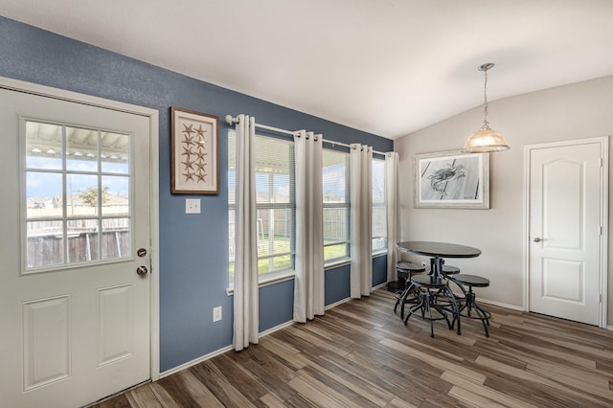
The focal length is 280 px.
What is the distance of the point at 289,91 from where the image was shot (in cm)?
277

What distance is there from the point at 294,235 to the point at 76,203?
1.93 meters

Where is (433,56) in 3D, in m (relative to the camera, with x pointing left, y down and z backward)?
(-1.13, -1.32, -2.50)

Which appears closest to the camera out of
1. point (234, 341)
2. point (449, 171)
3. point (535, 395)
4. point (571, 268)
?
point (535, 395)

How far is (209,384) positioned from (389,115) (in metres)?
3.49

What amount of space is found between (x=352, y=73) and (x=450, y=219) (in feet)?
8.52

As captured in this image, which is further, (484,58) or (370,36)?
(484,58)

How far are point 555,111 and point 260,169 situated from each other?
3462 millimetres

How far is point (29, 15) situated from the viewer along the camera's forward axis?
1.57 m

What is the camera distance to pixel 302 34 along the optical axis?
205 centimetres

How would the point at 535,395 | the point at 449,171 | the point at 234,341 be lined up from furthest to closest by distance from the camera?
the point at 449,171
the point at 234,341
the point at 535,395

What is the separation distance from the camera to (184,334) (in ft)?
7.45

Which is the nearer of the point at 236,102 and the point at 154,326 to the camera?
the point at 154,326

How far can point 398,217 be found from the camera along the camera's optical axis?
448 cm

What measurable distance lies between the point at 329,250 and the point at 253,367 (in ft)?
5.77

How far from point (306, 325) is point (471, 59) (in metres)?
3.09

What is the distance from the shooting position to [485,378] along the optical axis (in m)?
2.13

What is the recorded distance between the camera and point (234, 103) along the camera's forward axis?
256cm

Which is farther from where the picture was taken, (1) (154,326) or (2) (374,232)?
(2) (374,232)

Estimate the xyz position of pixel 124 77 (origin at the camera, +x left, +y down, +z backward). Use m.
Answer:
(1.27, -0.88, -1.96)

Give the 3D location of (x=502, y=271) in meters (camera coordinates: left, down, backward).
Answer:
(-2.54, 0.88, -3.64)

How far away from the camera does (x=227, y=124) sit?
2514mm

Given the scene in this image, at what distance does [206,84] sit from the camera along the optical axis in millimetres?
2381
